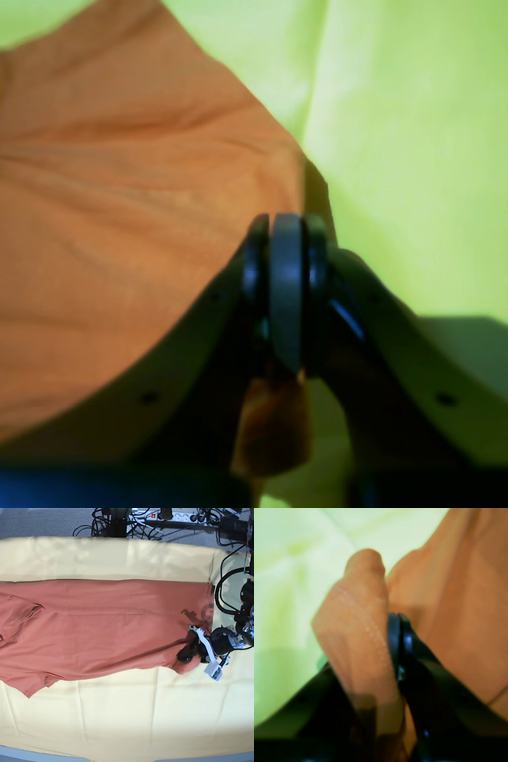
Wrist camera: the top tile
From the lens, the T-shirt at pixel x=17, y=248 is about 6 in away.
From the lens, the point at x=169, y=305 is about 6 in away.
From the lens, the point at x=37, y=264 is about 6 in away.
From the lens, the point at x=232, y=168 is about 6 in away.
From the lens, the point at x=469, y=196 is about 6 in away.
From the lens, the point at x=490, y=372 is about 6 in away.
